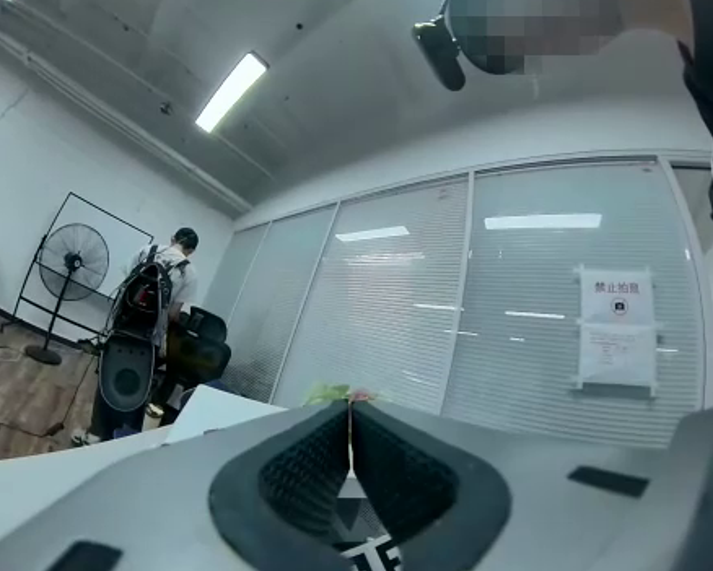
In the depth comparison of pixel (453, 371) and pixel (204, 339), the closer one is pixel (453, 371).
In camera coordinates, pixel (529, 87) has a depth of 1.4 m.
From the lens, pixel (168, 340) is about 1.7 m away.
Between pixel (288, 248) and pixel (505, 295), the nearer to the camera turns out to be pixel (505, 295).
